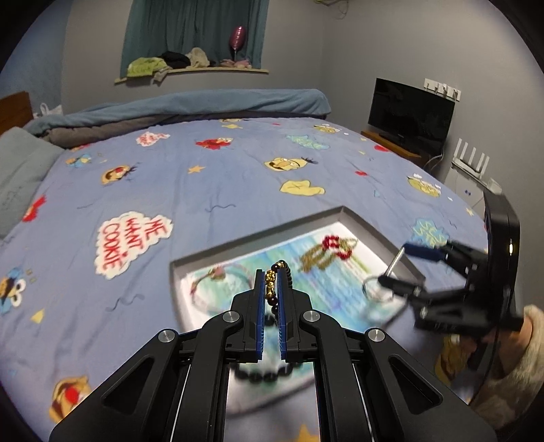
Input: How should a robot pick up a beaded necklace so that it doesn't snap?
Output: Grip it gently and lift slowly without tugging
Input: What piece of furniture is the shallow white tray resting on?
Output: A bed
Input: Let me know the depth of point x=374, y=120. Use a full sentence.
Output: Looking through the camera, point x=374, y=120 is about 58.0 inches away.
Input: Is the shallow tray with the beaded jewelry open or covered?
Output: The tray is open at the top.
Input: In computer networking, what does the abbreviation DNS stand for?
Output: Domain Name System
